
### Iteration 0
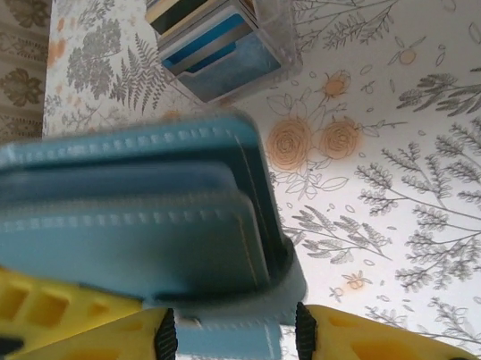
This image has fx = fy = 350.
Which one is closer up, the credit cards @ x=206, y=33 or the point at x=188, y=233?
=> The point at x=188, y=233.
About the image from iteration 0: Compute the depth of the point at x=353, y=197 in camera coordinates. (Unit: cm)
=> 23.7 centimeters.

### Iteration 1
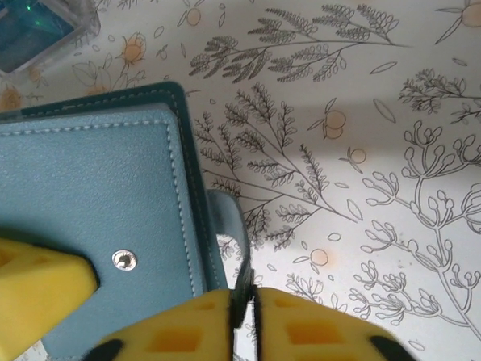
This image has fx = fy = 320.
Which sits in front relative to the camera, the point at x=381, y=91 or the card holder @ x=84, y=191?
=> The card holder @ x=84, y=191.
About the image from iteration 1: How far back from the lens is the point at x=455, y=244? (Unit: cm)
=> 13.4 centimeters.
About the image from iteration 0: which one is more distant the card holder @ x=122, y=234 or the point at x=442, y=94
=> The point at x=442, y=94.
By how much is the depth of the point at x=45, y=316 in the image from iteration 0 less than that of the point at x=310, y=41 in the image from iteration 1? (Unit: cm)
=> 4.9 centimeters.
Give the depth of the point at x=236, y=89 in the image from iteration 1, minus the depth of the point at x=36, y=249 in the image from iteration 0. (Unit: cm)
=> 9.3 centimeters.
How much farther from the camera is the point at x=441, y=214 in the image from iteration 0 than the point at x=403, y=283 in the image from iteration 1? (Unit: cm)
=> 5.7 centimeters.
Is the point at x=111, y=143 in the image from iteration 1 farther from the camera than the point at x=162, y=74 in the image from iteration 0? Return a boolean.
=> False
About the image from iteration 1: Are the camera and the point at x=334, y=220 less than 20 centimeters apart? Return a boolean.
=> True
